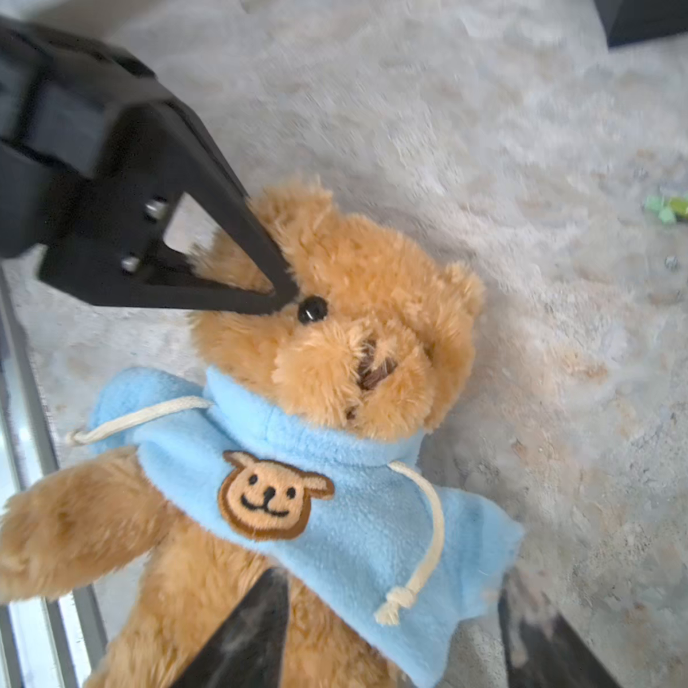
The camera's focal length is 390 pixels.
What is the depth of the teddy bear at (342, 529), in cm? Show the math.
True span ≈ 17.4 cm
Edges: (142, 368), (458, 623)
Span in pixels = √((458 - 142)² + (623 - 368)²) = 406 px
Depth = focal length × true span / span in pixels = 390 × 17.4 / 406 = 16.7 cm
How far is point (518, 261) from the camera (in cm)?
25.5
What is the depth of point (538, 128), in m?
0.279
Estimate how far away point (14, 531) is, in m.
0.143
